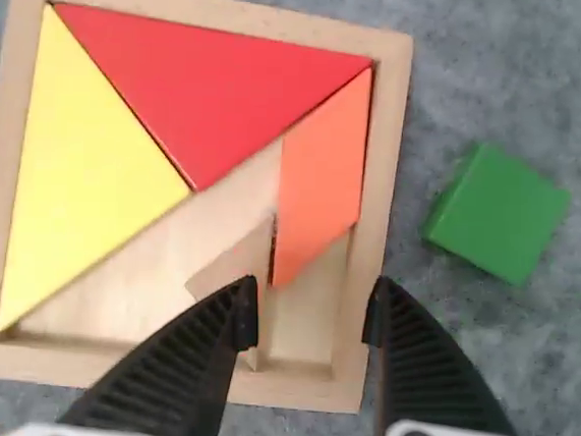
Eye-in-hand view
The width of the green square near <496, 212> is 3.8 centimetres.
